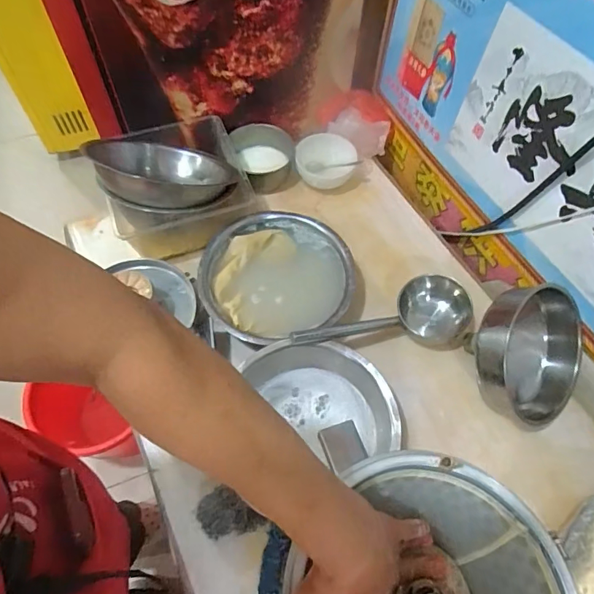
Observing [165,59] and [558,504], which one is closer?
[558,504]

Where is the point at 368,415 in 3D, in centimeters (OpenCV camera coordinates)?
(13.5, 22.4, 83.7)

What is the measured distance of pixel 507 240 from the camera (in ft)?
3.17

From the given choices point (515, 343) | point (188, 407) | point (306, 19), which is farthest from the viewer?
point (306, 19)

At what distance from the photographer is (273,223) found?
1.00 meters

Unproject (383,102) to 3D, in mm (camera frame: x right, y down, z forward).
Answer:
(236, -533, 1212)

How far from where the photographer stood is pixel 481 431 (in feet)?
2.85

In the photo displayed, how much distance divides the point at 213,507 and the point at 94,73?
2.889 ft

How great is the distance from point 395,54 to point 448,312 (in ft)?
2.24

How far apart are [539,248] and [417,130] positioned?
0.44 meters

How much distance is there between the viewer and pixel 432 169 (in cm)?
112.8

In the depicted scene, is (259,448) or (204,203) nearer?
(259,448)

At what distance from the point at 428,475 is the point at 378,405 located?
0.42 m

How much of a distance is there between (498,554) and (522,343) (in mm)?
570

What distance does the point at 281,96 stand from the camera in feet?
3.65

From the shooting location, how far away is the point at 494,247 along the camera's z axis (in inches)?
39.76

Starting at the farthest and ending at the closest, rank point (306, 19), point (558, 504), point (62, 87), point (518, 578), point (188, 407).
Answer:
point (62, 87) → point (306, 19) → point (558, 504) → point (518, 578) → point (188, 407)

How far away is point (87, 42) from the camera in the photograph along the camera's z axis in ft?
2.83

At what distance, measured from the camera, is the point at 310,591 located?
33.5cm

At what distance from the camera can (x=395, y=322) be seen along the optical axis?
3.001 feet

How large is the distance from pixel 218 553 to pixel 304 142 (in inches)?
38.13

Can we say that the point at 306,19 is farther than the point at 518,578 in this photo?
Yes

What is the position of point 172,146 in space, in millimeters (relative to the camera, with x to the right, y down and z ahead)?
(-304, -367, 1079)
